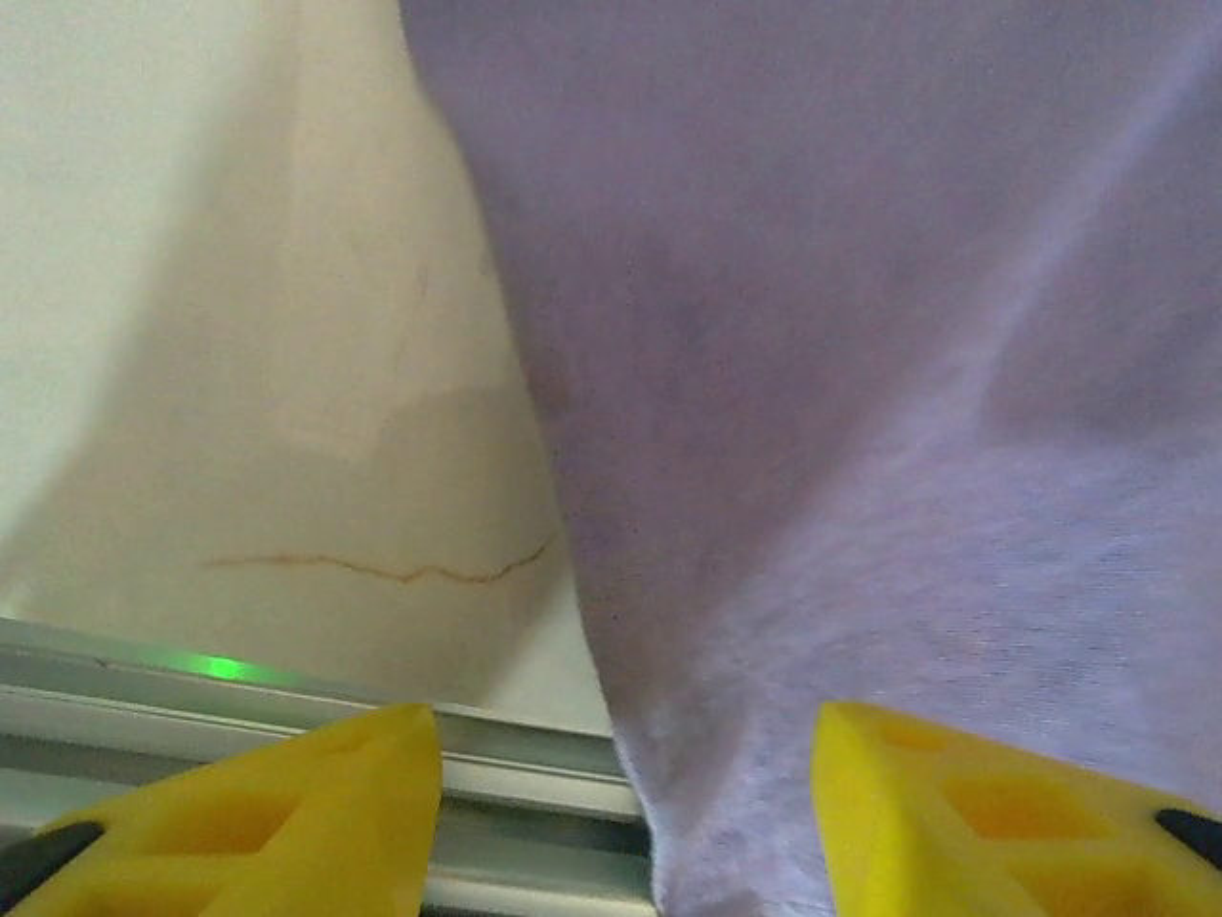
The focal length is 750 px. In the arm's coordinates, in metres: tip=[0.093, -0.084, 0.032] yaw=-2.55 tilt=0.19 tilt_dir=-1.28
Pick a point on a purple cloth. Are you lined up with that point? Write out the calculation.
Purple cloth: pixel (863, 272)
Where the gripper would land: (616, 657)
Offset right in the image ≈ 0.033 m
Offset up in the image ≈ 0.055 m
Image right, in the arm's axes = (cos(yaw), sin(yaw)) = (cos(-2.55), sin(-2.55)) = (-0.830, -0.558)
Image up, in the arm's axes = (-sin(yaw), cos(yaw)) = (0.558, -0.830)
Move = offset right × image right + offset up × image up = 0.033 × (-0.830, -0.558) + 0.055 × (0.558, -0.830) = (0.003, -0.064) m
Target = tip + move = (0.093, -0.084) + (0.003, -0.064) = (0.096, -0.148) m
Distance to move = √(0.003² + (-0.064)²) = 0.064 m
Lined up (within 0.02 m)? 0.064 ≥ 0.02, so no
